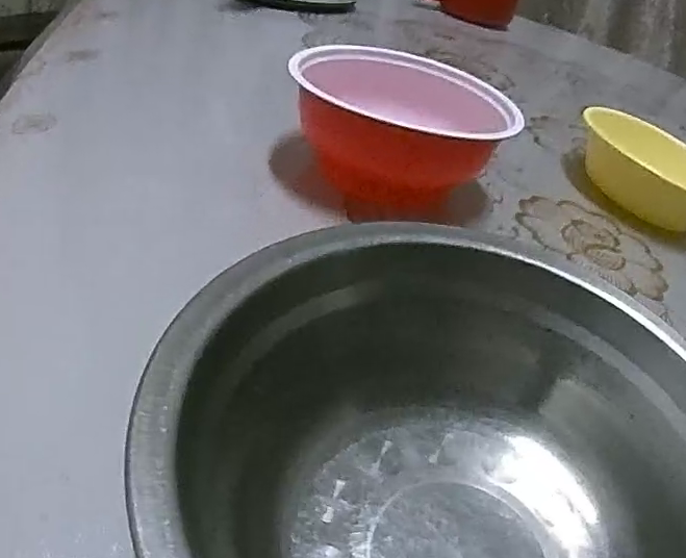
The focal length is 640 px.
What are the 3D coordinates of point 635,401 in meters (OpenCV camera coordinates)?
(0.093, 0.034, 0.188)

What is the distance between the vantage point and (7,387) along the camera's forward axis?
188mm

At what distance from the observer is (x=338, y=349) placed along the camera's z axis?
0.18m

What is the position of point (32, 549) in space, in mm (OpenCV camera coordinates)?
(-85, 67, 147)

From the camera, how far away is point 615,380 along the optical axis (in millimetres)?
193

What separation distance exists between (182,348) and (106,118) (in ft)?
0.83

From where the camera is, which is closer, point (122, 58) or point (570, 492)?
point (570, 492)

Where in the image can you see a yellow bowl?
(656,167)

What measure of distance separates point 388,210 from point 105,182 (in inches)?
5.29

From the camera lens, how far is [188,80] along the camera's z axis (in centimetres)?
40.6

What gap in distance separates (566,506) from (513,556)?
0.03 m

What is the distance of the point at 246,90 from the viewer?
40.5 cm

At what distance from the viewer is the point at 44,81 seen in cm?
38.4

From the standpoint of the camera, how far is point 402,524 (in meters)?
0.17

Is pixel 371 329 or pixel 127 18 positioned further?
pixel 127 18

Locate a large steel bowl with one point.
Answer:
[464,488]

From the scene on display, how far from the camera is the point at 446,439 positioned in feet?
0.63

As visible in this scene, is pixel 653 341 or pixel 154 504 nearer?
pixel 154 504

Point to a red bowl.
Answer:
(402,124)
